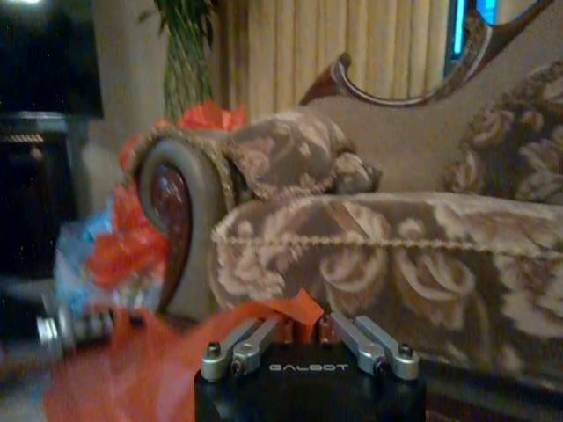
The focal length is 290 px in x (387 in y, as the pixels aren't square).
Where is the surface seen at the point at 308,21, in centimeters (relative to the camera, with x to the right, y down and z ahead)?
(17.6, -108.5, 211.0)

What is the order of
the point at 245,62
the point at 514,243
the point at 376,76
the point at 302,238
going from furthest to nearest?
the point at 245,62, the point at 376,76, the point at 302,238, the point at 514,243

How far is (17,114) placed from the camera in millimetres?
1664

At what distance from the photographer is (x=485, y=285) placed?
50.0 centimetres

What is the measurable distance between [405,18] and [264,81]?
109.5 centimetres

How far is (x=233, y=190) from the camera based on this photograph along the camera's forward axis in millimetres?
857

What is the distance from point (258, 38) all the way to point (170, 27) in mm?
767

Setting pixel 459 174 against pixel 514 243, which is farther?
pixel 459 174

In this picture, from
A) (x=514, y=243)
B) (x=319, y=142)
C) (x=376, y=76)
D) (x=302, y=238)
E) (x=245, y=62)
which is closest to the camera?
(x=514, y=243)

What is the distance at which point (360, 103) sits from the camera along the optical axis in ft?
4.793

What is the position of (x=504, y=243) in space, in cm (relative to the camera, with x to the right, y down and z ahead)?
(39.0, 3.5, 50.2)

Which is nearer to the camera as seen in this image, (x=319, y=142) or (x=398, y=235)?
(x=398, y=235)

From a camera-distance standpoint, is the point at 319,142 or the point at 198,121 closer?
the point at 319,142

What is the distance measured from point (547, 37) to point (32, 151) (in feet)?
8.627

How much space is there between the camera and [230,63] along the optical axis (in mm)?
2447

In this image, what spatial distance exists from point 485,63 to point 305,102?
844mm

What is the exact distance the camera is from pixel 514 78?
116.4cm

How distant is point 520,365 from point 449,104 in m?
1.057

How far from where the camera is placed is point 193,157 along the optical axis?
0.833m

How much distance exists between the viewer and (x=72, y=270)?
43.14 inches

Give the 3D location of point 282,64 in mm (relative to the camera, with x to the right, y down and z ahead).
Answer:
(-14, -904, 2260)

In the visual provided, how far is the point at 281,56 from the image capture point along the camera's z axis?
2.250m

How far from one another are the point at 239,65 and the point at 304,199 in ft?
6.466
